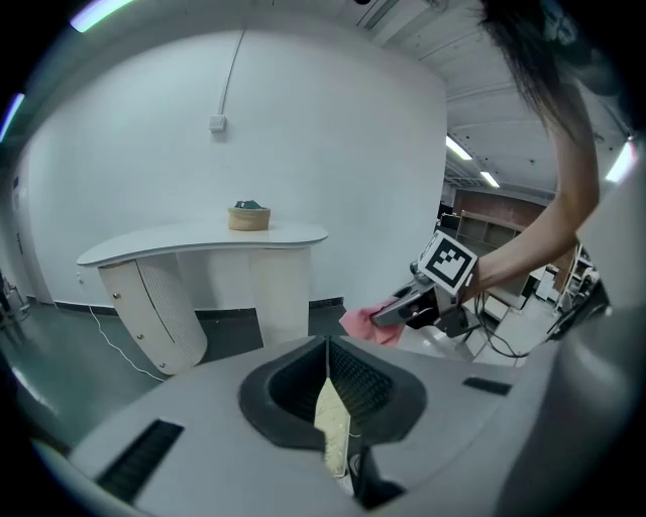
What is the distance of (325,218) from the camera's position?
1.052m

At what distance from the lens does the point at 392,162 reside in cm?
103.6

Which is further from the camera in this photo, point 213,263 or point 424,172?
point 424,172

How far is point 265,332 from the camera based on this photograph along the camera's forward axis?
0.731 m

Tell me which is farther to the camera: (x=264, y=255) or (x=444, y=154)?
(x=444, y=154)

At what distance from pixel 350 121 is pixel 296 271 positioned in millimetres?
1075

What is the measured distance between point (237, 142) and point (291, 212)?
0.557 metres

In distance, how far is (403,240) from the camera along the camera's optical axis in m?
1.356

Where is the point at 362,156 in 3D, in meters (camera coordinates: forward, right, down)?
(0.958, 0.278, -0.743)

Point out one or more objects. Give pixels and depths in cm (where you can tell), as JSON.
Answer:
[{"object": "small bowl", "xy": [249, 216], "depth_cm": 55.4}, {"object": "yellow seat", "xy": [331, 429]}]

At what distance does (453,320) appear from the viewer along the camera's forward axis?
0.181 metres

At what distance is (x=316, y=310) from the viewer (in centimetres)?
130.3

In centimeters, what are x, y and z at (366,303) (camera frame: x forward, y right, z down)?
(152.1, 44.4, 46.4)

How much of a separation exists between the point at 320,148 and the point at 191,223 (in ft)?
3.099

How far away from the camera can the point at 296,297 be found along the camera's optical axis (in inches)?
26.75

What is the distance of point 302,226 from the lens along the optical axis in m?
0.754

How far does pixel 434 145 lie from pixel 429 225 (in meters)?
0.825

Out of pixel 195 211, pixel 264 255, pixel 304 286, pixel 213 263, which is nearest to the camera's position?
pixel 264 255
